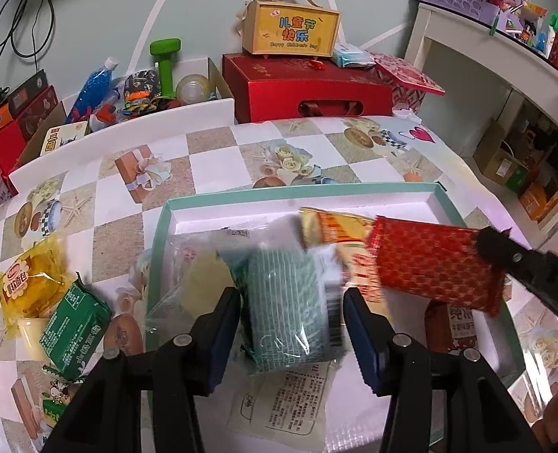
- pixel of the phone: not visible
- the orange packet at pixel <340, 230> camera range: 180 millimeters
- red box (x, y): <307, 89>
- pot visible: no
